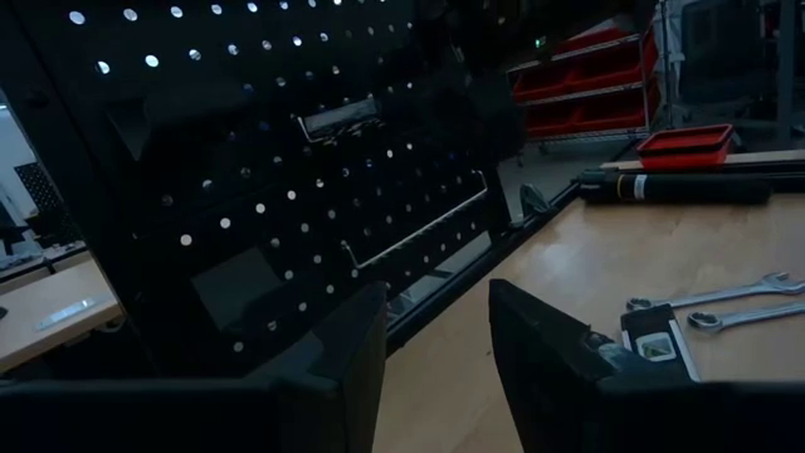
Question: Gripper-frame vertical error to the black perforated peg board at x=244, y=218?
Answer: 0.05 m down

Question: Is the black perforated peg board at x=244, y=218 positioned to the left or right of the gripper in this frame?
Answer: left

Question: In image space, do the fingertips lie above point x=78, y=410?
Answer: yes

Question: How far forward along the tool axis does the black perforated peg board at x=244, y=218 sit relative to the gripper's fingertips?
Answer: 0.22 m

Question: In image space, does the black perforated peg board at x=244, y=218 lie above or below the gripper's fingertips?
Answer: above

